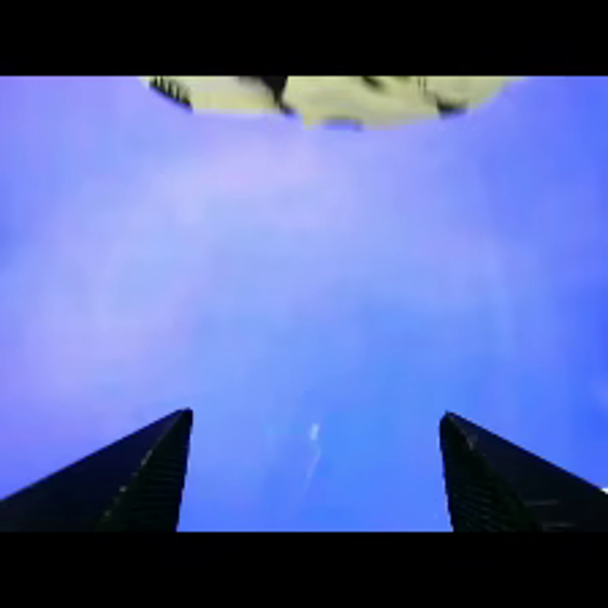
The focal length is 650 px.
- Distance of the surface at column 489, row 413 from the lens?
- approximately 35.4 cm
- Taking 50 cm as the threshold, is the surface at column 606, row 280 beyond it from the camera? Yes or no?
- no
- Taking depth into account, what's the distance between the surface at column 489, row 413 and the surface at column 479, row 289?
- approximately 6.8 cm
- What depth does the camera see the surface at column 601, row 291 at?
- approximately 34.8 cm
